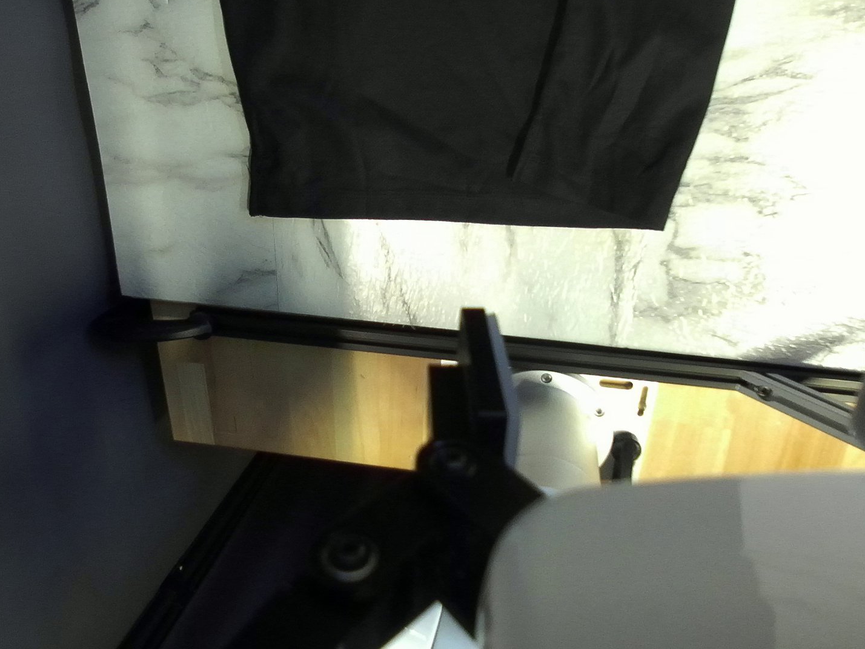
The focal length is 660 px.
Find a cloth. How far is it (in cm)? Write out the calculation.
Location: (492, 109)
Edge pixels: (244, 111), (705, 111)
Span in the image = 705 − 244 = 461 px
Physical span ≈ 34.7 cm
Depth = focal length × physical span ÷ span in the image = 660 × 34.7 ÷ 461 = 49.7 cm
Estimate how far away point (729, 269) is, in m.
0.508
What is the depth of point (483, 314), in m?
0.138
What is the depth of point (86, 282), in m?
0.593
